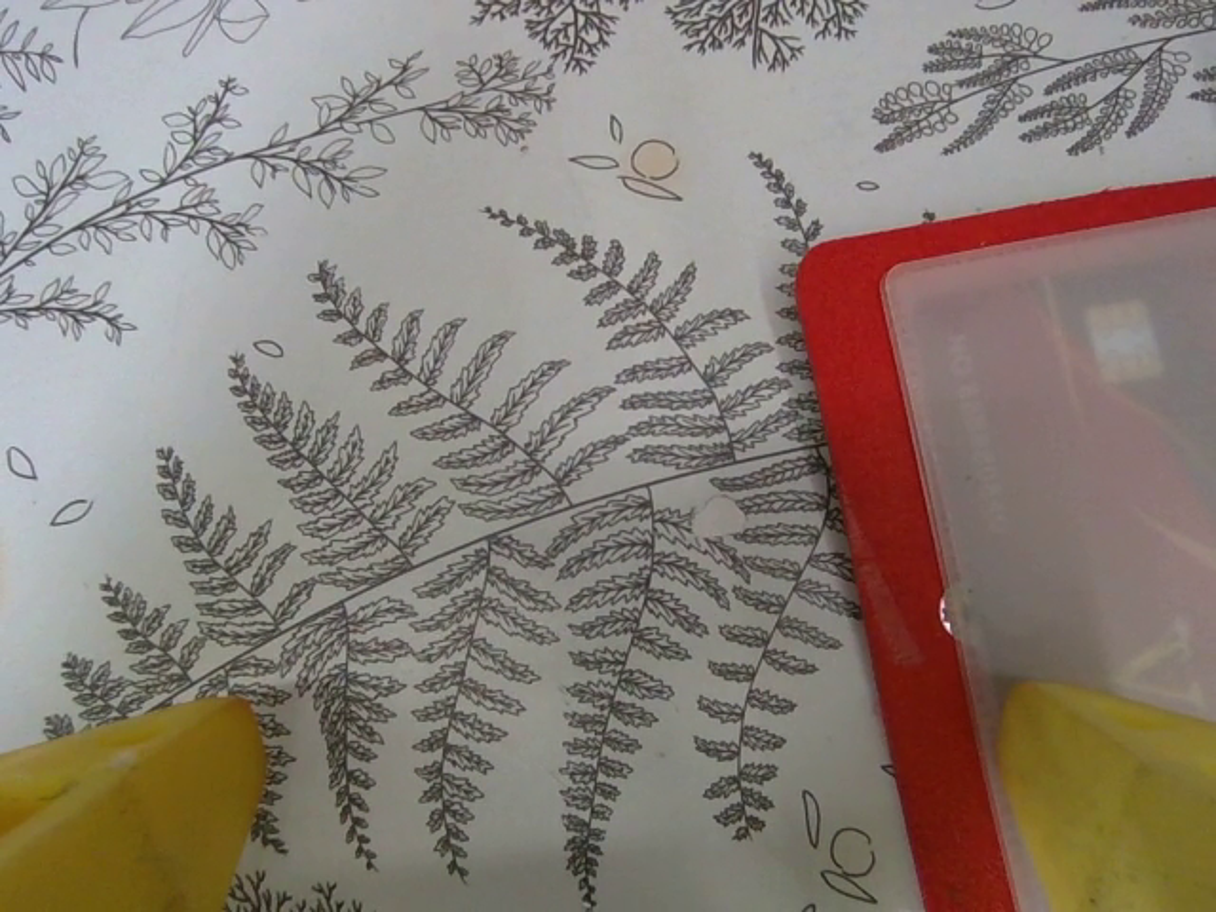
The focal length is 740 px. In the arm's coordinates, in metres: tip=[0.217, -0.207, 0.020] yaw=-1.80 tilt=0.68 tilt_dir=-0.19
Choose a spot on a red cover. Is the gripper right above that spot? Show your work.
Red cover: pixel (922, 692)
Where the gripper would land: (630, 720)
Offset right in the image ≈ 0.038 m
Offset up in the image ≈ 0.004 m
Image right, in the arm's axes = (cos(yaw), sin(yaw)) = (cos(-1.80), sin(-1.80)) = (-0.227, -0.974)
Image up, in the arm's axes = (-sin(yaw), cos(yaw)) = (0.974, -0.227)
Move = offset right × image right + offset up × image up = 0.038 × (-0.227, -0.974) + 0.004 × (0.974, -0.227) = (-0.005, -0.038) m
Goal = tip + move = (0.217, -0.207) + (-0.005, -0.038) = (0.212, -0.245) m
Distance to move = √((-0.005)² + (-0.038)²) = 0.038 m
Lined up (within 0.02 m)? 0.038 ≥ 0.02, so no
